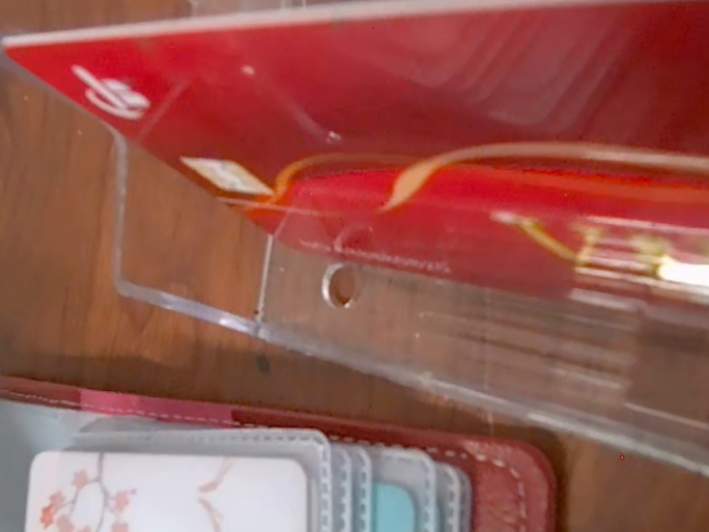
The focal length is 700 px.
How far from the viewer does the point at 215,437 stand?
103 millimetres

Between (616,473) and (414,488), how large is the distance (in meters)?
0.026

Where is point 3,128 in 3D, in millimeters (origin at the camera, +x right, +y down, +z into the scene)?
(-94, -34, 193)

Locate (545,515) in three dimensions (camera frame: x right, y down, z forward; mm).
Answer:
(25, 31, 90)

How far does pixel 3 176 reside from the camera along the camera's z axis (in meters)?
0.191

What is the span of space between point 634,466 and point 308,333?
2.22 inches

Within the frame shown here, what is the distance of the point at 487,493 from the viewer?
9.4cm

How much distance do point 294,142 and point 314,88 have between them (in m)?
0.013

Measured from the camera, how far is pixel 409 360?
10.7 cm

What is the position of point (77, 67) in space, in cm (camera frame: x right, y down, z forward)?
(-2.8, -1.9, 7.4)

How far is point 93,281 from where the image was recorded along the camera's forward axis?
0.526ft

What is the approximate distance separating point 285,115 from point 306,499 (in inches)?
1.90

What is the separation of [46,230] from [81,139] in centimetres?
2.4

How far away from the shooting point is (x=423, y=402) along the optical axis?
0.104 meters

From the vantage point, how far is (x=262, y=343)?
4.96 inches

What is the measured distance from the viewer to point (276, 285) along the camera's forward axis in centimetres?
12.5

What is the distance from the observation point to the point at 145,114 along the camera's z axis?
0.265 ft
